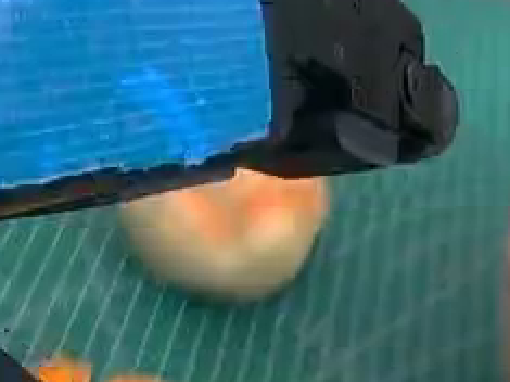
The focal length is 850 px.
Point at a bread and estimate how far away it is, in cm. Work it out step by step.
Location: (231, 242)
Edges: (145, 264), (326, 213)
Size in pixels = √((326 − 145)² + (264 − 213)²) = 188 px
Physical size ≈ 7.1 cm
Depth = focal length × physical size / size in pixels = 850 × 7.1 / 188 = 32.1 cm
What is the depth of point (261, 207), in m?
0.309
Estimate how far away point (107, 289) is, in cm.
32.8
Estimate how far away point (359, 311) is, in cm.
33.6
